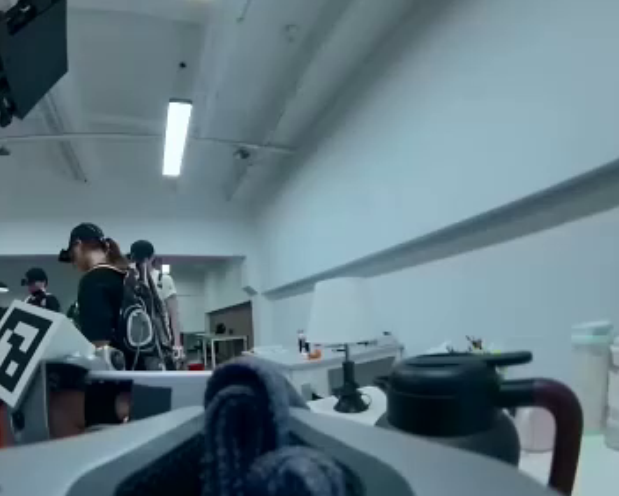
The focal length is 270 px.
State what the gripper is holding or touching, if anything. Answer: Apparently a dark blue-grey fuzzy cloth.
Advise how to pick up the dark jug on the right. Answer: Grip its curved handle, keeping it upright.
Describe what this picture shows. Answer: A wrist or gripper camera looks across a white-walled room with a dark jug, a table lamp and a dark fuzzy cloth nearby, while people in black caps stand in the background on the left.
How far is the surface at 323,244 from where the picture was taken in m? Round it. Answer: 2.9 metres
whether the kettle at 452,401 is farther from the viewer than the surface at 37,156
Reply YES or NO. Answer: NO
